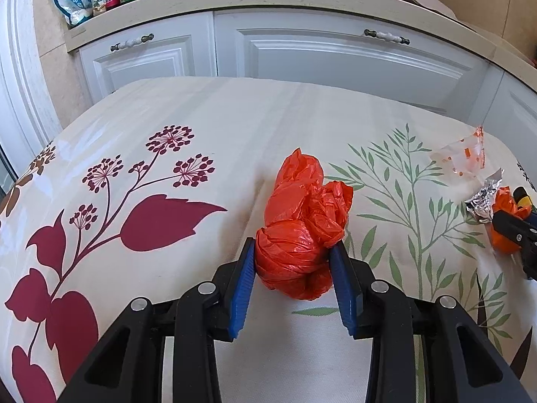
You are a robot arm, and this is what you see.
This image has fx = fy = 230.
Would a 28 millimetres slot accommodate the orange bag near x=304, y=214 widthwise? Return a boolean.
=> False
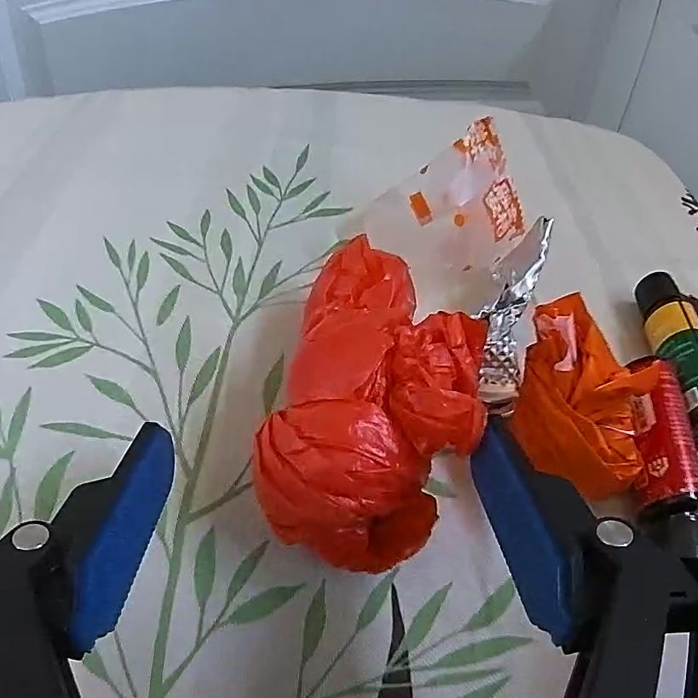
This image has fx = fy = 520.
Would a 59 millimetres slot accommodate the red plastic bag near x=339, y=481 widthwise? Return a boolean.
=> True
